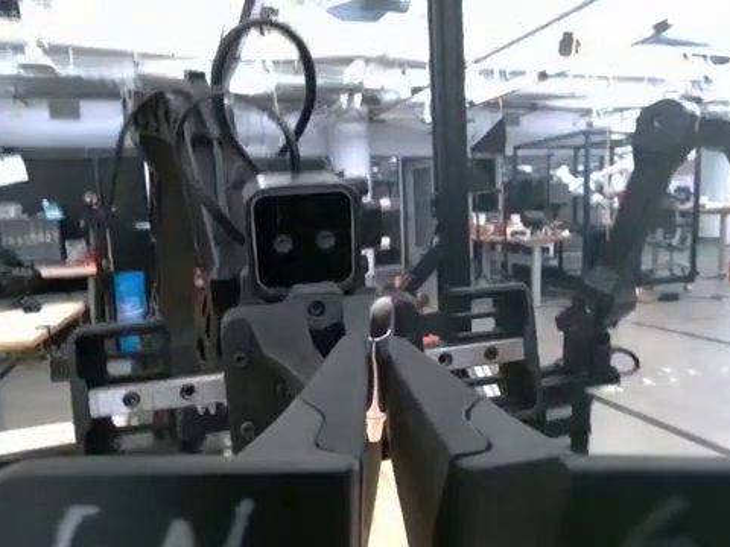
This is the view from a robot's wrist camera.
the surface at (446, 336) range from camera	21.6cm.
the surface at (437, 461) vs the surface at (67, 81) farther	The surface at (67, 81).
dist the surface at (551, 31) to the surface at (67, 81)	424.7cm.
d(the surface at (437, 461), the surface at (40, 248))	386.1cm.
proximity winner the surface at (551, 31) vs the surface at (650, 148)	The surface at (650, 148).
